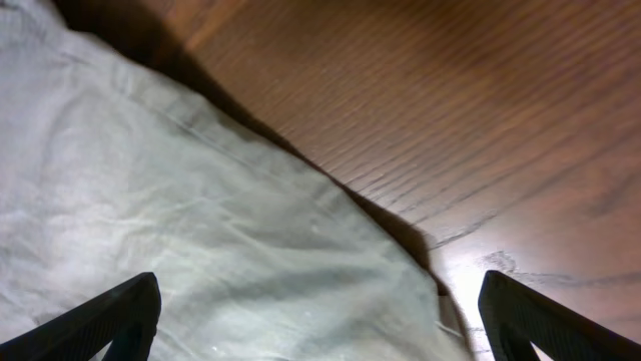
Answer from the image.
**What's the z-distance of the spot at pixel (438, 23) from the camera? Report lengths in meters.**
~0.146 metres

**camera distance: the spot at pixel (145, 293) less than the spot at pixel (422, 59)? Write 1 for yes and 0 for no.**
1

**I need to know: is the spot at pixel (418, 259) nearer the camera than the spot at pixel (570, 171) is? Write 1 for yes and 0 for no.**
0

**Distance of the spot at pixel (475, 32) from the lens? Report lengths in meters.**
~0.144 metres

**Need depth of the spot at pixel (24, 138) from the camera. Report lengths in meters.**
~0.240 metres

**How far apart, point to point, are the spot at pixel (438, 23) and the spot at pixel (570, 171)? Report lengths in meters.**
~0.092 metres

